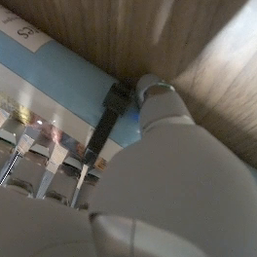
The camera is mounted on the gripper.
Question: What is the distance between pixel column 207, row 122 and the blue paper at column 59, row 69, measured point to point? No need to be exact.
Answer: 91 mm.

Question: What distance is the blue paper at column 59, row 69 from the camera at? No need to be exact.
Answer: 113 mm.

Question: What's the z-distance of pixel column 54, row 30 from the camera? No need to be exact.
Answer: 133 mm.

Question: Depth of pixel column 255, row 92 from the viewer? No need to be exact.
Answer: 112 mm.

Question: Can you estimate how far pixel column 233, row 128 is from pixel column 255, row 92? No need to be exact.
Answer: 28 mm.

